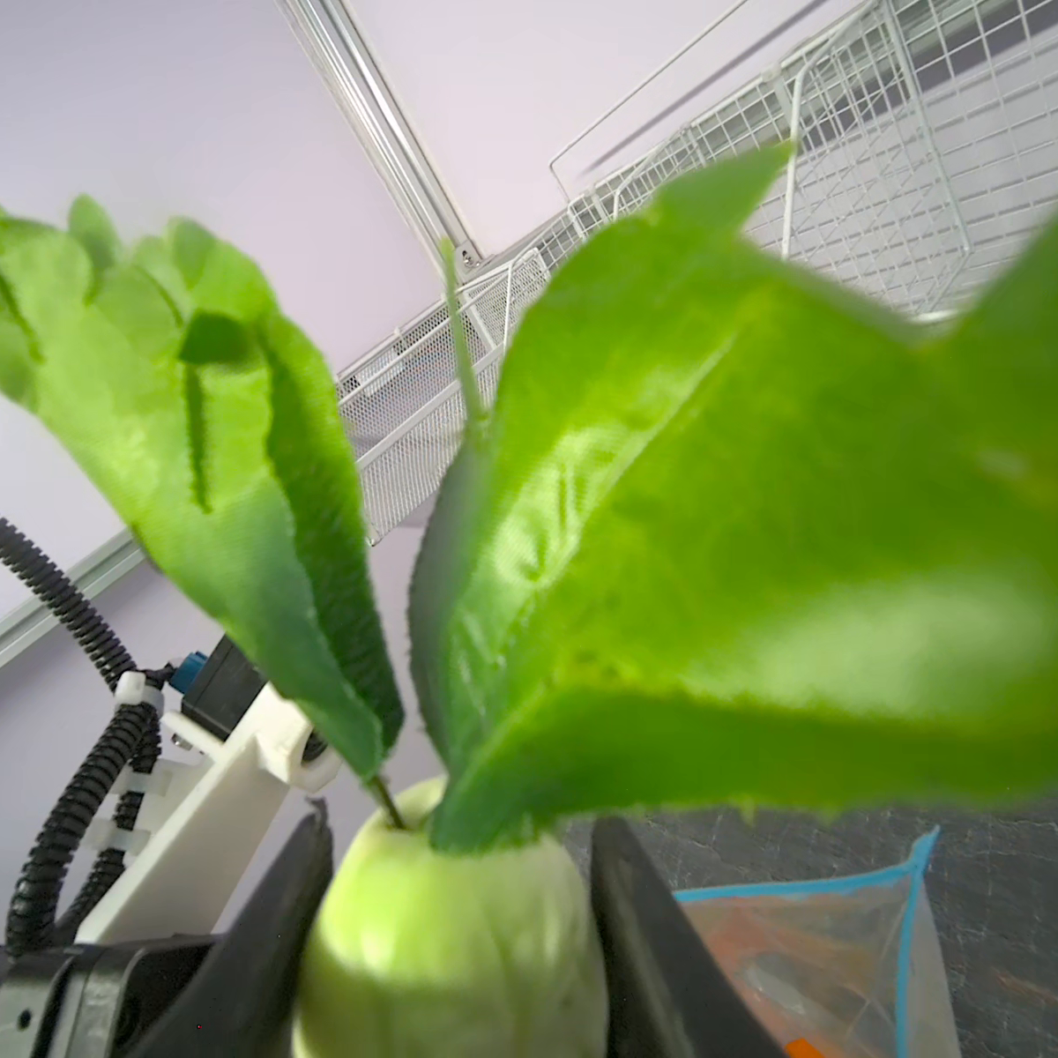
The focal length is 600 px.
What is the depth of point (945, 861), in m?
0.341
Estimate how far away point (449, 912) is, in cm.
6.7
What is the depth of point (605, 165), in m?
0.453
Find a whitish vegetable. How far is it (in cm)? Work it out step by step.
Position in the image: (451, 960)
Endpoints: (317, 918), (592, 918)
Size in pixels = 592 - 317 = 275 px
Actual size ~ 3.3 cm
Distance = focal length * actual size / size in pixels = 600 * 3.3 / 275 = 7.2 cm
